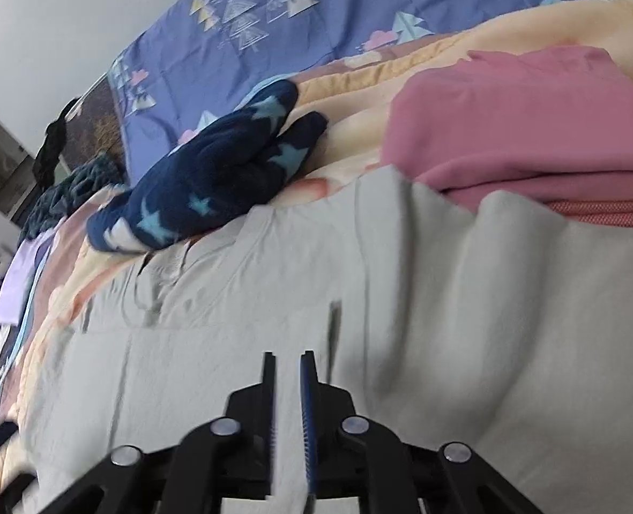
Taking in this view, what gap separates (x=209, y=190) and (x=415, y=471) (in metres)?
0.254

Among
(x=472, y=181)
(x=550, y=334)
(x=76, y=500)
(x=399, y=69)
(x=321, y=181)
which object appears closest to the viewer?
(x=76, y=500)

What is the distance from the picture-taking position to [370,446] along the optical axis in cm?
6.7

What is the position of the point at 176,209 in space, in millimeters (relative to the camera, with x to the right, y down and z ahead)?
(-129, -46, 281)

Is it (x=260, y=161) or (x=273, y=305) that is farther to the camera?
(x=260, y=161)

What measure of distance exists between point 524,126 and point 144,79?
3.711 feet

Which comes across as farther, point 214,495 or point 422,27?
point 422,27

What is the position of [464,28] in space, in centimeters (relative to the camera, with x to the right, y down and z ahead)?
(34.8, -52.7, 55.5)

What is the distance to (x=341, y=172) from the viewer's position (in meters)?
0.278

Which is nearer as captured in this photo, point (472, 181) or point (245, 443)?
point (245, 443)

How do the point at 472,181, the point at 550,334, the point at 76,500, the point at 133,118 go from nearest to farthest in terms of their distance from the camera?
1. the point at 76,500
2. the point at 550,334
3. the point at 472,181
4. the point at 133,118

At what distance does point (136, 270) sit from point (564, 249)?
0.368 metres

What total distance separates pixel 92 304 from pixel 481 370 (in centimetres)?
40.9

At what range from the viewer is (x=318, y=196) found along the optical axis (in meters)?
0.250

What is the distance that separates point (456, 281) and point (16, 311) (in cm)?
105.9

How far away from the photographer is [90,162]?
99.6 centimetres

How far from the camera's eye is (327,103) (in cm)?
40.6

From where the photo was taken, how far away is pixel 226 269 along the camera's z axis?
0.234 meters

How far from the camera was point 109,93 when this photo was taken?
3.004ft

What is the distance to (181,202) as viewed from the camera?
274 mm

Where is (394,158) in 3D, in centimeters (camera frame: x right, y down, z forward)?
(4.2, -5.2, 16.5)

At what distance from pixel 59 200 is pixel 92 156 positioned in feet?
0.765

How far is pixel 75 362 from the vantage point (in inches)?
10.82
